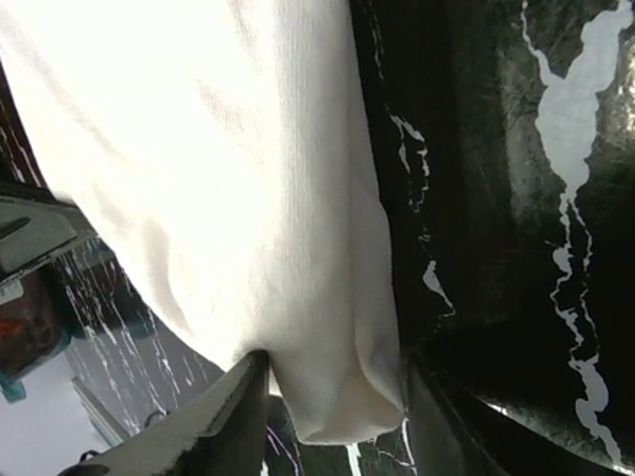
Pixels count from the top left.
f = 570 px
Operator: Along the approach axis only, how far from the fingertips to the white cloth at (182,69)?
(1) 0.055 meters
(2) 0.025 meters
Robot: (1)
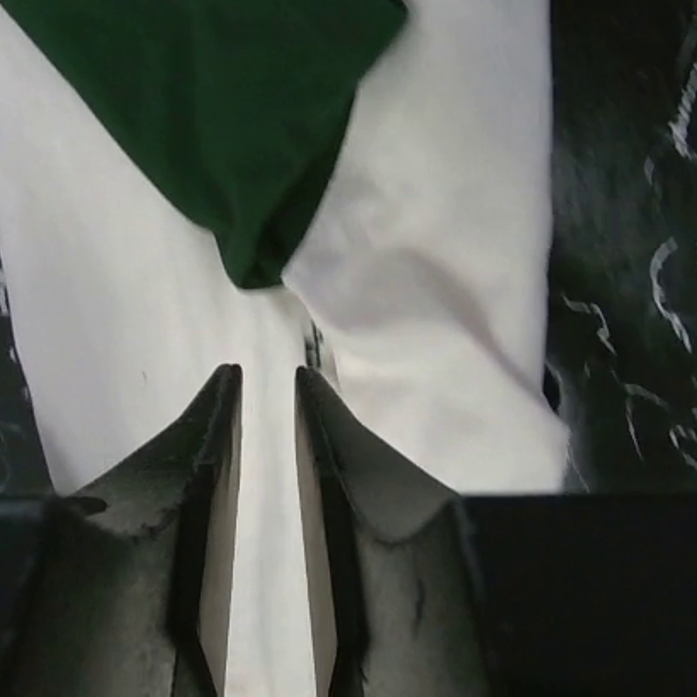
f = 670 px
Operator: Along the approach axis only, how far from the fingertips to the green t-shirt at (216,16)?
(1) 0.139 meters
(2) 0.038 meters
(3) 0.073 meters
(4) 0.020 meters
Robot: (1)
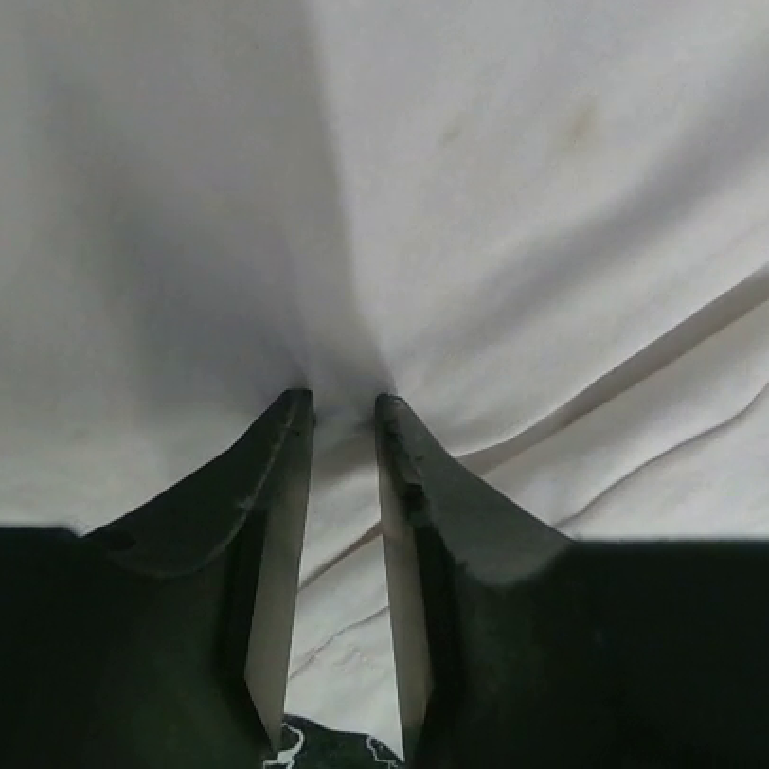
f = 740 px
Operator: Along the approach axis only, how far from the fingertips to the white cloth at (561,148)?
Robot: 0.023 meters
